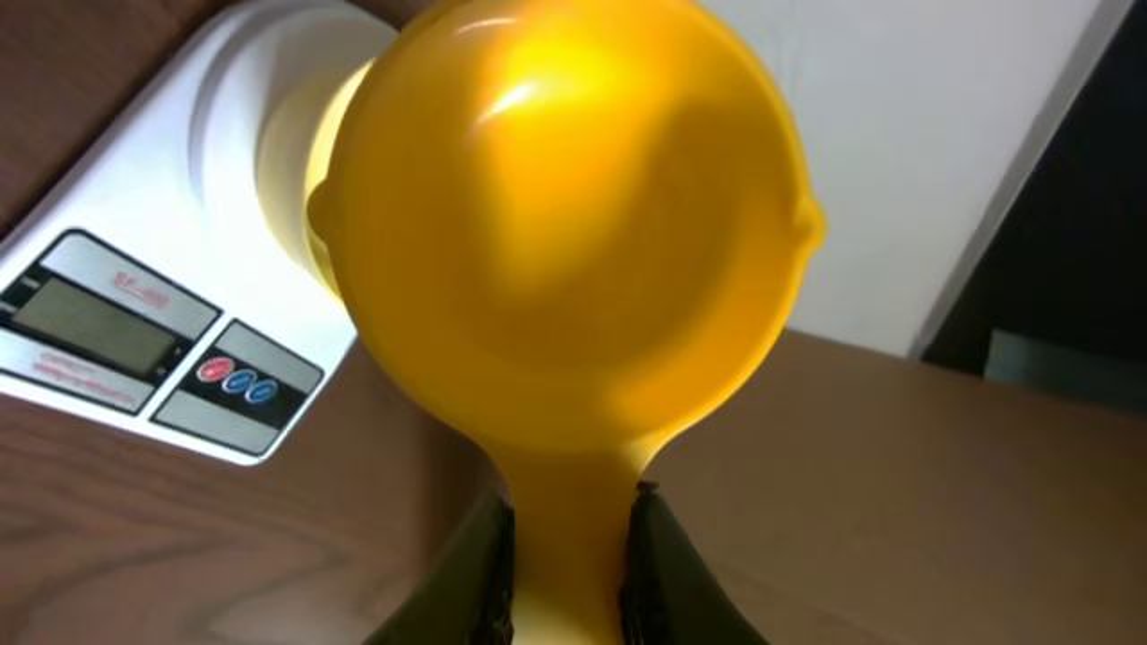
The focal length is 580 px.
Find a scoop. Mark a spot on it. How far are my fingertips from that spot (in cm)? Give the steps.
Where the fingertips would meet: at (572, 529), depth ≈ 9.5 cm
Scoop: at (574, 269), depth ≈ 10.1 cm
Ahead = object depth - fingertip depth = 10.1 - 9.5 = 0.6 cm
Right of the fingertips ≈ 0.0 cm
Down from the fingertips ≈ -4.3 cm
Straight-line distance = sqrt(ahead^2 + right^2 + down^2) = sqrt(0.6^2 + 0.0^2 + (-4.3)^2) = 4.3 cm
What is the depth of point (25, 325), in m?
0.201
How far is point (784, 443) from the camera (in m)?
0.932
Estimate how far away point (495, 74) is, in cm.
9.4
